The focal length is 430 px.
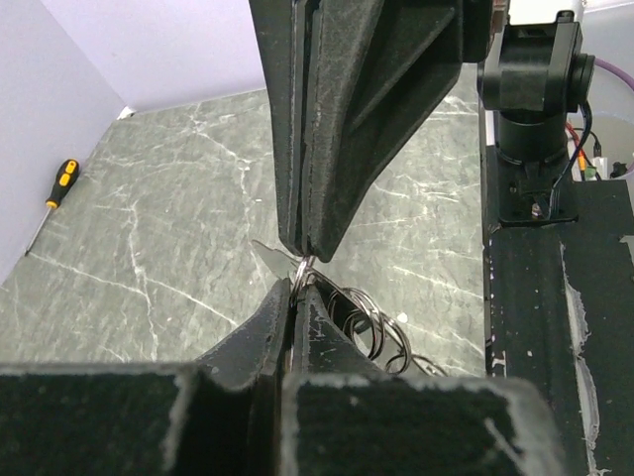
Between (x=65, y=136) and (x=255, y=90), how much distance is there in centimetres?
36.3

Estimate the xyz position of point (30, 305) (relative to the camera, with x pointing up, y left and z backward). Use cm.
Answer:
(-9.7, 41.1, -60.5)

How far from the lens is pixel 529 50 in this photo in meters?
0.351

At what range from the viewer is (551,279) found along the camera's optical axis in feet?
1.231

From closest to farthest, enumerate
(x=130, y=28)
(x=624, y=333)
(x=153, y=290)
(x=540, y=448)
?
(x=540, y=448), (x=624, y=333), (x=153, y=290), (x=130, y=28)

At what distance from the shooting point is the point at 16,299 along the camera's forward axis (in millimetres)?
626

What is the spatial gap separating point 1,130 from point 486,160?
0.727 m

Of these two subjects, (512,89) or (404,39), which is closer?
(404,39)

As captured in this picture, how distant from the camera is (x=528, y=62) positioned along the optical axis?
0.351m

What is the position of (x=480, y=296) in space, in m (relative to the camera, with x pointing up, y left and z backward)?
(-0.053, -0.150, -0.391)

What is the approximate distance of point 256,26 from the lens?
107 millimetres

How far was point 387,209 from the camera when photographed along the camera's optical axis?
0.488m

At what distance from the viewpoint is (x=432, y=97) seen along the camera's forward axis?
0.135 meters

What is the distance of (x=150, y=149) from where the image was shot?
75.4 cm

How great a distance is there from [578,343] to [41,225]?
0.792 m

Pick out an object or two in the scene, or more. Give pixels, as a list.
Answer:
- keyring [370,319]

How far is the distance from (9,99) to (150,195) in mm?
288

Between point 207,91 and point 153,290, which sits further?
point 207,91
